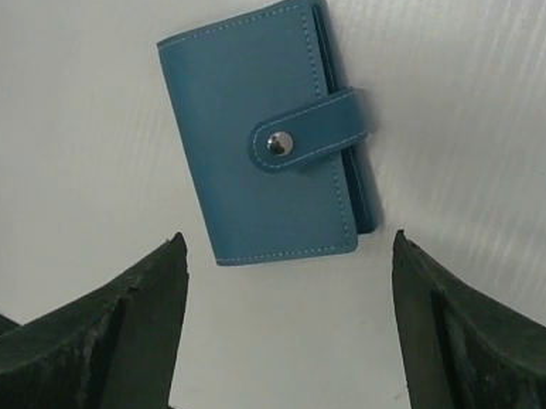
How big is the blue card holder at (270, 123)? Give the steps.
Real span ≈ 10.4 cm
Edges: (240, 15), (309, 256)
Apparent span = √((309 - 240)² + (256 - 15)²) = 251 px
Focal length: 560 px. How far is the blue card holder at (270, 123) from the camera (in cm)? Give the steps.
Distance from the camera = focal length · real span / apparent span = 560 · 10.4 / 251 = 23.2 cm
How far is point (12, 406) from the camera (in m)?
0.063
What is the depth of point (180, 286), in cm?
14.1
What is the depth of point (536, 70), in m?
0.206
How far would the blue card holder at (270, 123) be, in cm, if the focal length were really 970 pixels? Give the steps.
Distance from the camera = focal length · real span / apparent span = 970 · 10.4 / 251 = 40.2 cm
